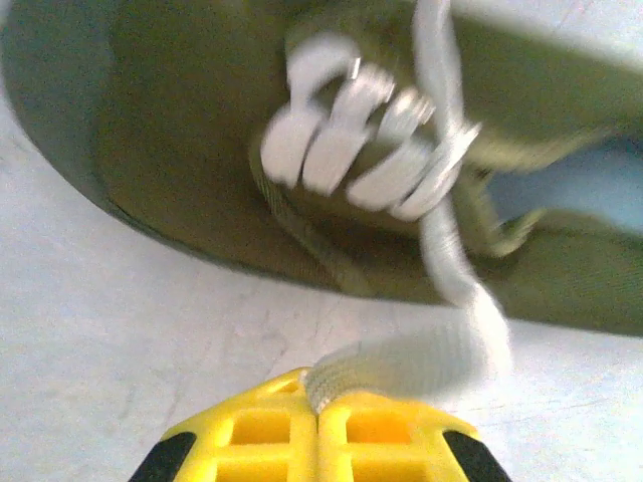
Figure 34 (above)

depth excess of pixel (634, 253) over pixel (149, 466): 57 millimeters
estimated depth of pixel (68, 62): 115 millimeters
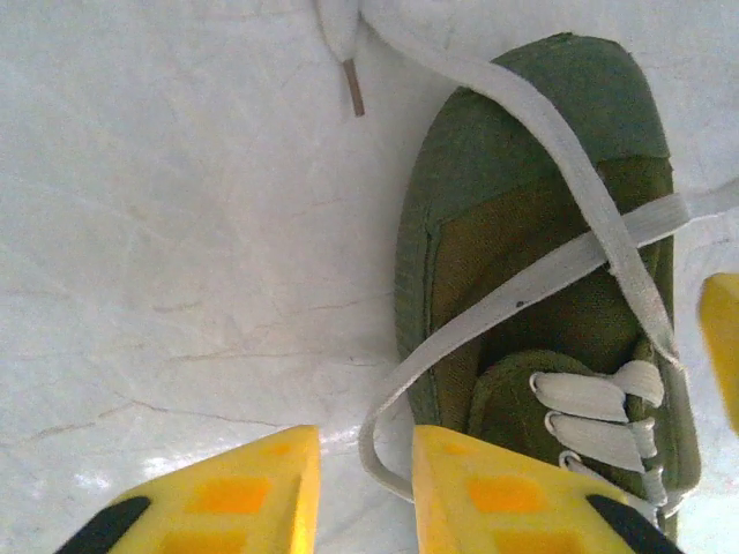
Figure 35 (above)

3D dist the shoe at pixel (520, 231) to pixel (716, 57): 150 millimeters
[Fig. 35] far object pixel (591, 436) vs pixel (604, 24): pixel (604, 24)
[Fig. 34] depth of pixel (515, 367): 151 millimeters
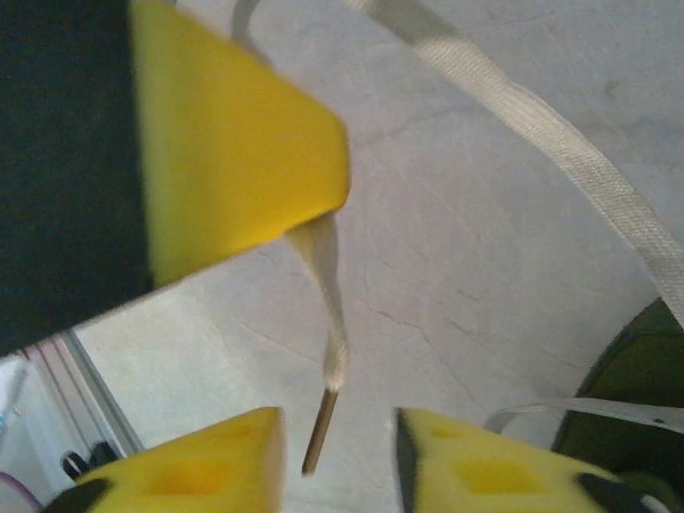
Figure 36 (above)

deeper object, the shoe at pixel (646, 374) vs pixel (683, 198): pixel (683, 198)
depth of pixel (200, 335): 351 millimeters
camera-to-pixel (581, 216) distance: 200 millimeters
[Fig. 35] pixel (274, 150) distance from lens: 137 millimeters
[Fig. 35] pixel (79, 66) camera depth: 116 millimeters
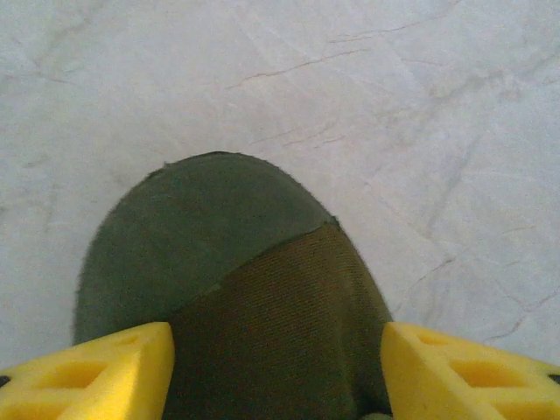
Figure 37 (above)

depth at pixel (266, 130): 145 millimeters
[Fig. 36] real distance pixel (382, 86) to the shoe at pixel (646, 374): 202 millimeters
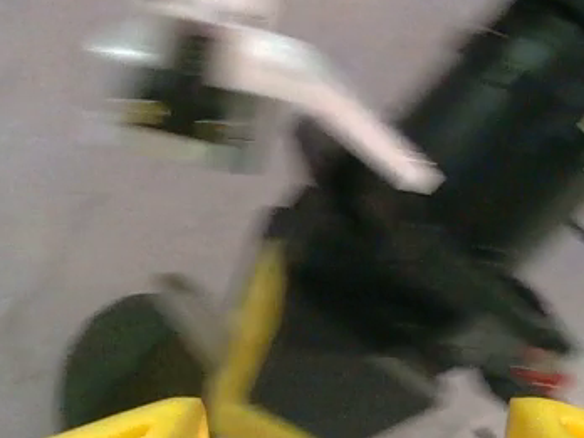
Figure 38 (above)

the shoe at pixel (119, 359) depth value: 317 millimeters
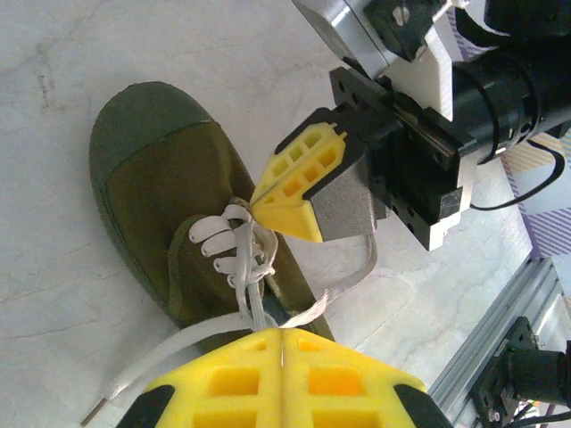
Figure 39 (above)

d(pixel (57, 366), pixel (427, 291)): 366 millimeters
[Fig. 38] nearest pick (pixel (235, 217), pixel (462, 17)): pixel (235, 217)
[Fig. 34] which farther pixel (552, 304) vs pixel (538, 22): pixel (538, 22)
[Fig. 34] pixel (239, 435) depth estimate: 71 millimeters
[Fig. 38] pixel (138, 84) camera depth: 139 millimeters
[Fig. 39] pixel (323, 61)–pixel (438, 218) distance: 273 millimeters
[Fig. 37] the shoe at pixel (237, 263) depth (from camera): 93 millimeters
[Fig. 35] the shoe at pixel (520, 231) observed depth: 128 millimeters
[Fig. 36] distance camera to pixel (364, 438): 254 millimeters
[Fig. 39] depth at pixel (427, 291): 407 millimeters
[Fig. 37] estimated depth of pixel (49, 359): 70 millimeters
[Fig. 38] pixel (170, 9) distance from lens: 130 millimeters
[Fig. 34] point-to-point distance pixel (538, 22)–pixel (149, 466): 194 millimeters
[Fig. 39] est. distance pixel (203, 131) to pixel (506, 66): 174 millimeters
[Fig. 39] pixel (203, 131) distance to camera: 225 millimeters
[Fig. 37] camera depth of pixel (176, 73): 136 millimeters
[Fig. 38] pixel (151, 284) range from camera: 386 millimeters
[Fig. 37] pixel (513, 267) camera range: 179 millimeters
